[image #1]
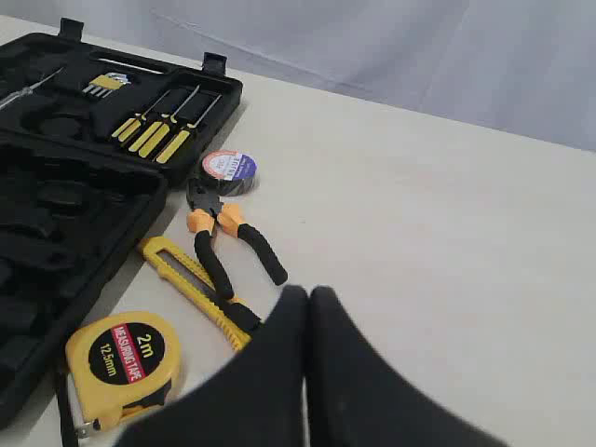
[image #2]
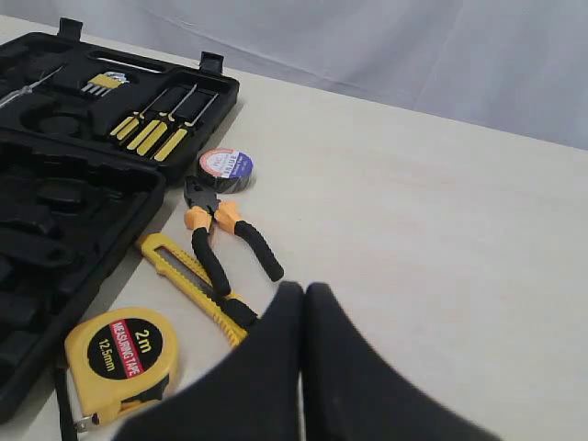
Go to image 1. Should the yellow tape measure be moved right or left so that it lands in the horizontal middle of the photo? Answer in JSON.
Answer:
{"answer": "right"}
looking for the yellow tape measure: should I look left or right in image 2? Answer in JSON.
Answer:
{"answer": "left"}
